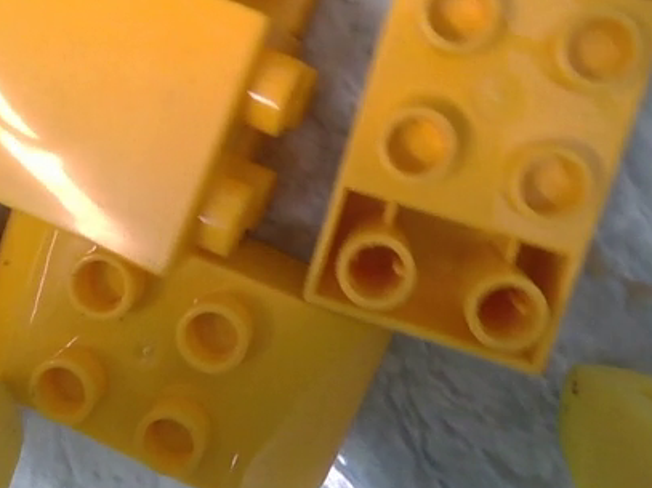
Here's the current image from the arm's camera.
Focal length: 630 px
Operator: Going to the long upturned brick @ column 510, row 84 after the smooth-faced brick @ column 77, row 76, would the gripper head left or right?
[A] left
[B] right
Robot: B
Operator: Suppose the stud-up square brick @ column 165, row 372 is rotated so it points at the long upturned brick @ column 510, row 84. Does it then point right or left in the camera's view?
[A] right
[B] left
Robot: A
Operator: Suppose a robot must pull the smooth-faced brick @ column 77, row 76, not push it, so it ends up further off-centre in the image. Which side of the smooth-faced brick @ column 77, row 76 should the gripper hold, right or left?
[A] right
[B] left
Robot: B
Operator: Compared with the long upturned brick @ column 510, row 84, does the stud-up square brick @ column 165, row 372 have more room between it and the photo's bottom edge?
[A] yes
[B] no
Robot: B
